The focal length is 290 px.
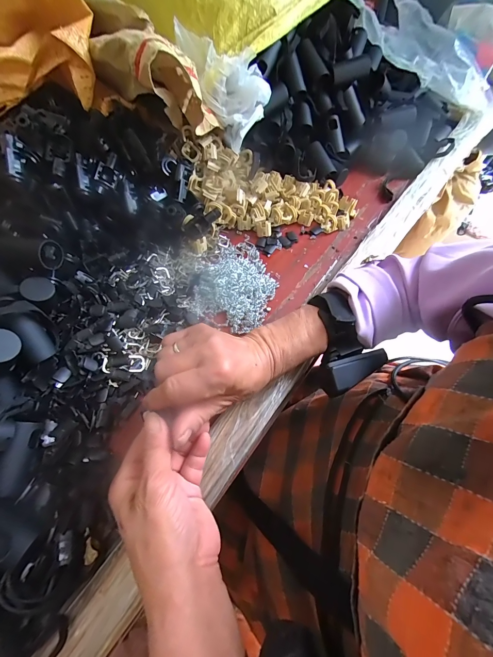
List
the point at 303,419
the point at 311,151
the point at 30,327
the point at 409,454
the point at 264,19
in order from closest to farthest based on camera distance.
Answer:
the point at 409,454 < the point at 30,327 < the point at 303,419 < the point at 264,19 < the point at 311,151

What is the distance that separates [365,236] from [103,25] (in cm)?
43.2

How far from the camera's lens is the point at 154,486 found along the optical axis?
0.181m

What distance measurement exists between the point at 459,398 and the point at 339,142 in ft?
1.613

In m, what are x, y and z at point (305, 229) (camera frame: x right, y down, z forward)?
(0.091, -0.153, 0.449)

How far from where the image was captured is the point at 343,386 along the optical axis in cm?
26.7

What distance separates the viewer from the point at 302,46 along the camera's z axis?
445 millimetres

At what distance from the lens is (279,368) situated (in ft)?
0.857

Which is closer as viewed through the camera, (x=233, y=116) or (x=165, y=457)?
(x=165, y=457)

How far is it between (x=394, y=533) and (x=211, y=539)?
114mm

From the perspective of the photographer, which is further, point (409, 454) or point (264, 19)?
point (264, 19)

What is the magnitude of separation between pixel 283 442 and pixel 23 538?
0.829ft

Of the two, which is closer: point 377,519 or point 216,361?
point 377,519

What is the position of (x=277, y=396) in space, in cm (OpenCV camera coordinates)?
(3.2, 7.1, 30.4)

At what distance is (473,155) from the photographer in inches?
29.87

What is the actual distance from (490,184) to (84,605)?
1463mm

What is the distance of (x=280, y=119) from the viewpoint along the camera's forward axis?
447 mm

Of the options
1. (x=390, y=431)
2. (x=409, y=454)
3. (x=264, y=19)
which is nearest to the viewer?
(x=409, y=454)

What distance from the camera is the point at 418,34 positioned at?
539 millimetres

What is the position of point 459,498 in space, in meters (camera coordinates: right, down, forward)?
(0.101, 0.081, 0.138)

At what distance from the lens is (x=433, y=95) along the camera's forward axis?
0.538m

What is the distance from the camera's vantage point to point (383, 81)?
47.6 centimetres

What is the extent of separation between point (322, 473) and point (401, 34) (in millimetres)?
773
